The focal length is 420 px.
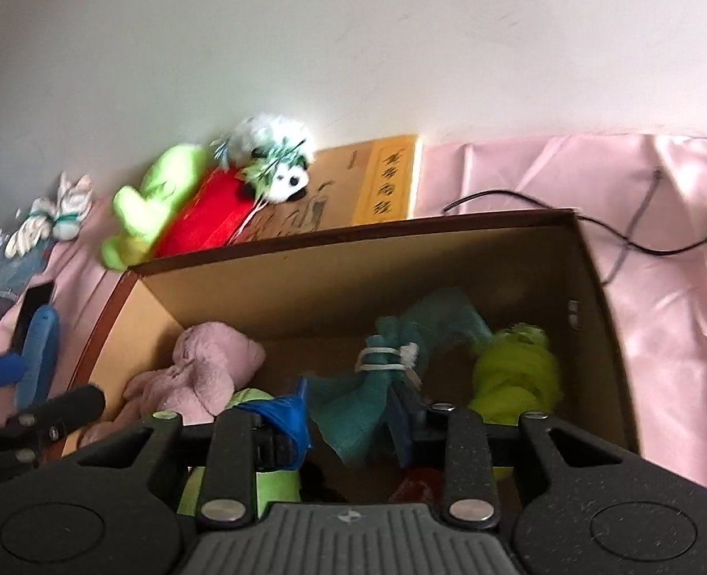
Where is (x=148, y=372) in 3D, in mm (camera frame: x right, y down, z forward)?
(-159, 66, 297)

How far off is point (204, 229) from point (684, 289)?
46.9cm

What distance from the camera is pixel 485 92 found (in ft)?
1.381

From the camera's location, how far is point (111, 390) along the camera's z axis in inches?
10.60

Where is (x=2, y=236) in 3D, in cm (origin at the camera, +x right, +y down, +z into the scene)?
(-70.7, -10.0, 63.1)

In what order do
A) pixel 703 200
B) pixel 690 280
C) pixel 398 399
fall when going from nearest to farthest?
pixel 398 399 → pixel 690 280 → pixel 703 200

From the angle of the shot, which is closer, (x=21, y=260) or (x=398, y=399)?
(x=398, y=399)

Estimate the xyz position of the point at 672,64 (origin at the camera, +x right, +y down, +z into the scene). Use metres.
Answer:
(0.360, -0.249, 0.324)

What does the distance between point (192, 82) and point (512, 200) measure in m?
0.407

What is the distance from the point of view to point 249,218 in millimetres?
471

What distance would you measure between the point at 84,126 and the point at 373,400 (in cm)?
61.6

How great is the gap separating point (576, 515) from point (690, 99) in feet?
1.760

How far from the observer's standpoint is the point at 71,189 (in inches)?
23.77

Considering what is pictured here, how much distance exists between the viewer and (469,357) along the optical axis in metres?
0.279

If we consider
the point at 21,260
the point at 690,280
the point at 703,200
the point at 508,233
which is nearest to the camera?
the point at 508,233

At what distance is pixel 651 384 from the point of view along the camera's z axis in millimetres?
238

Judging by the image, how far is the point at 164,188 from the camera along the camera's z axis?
466 mm

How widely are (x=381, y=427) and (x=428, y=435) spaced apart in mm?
143

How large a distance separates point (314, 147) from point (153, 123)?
0.241 meters

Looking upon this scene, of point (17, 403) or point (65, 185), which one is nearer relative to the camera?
point (17, 403)

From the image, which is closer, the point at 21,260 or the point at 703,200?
the point at 703,200

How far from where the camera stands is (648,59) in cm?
33.1

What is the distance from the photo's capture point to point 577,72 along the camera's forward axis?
14.66 inches
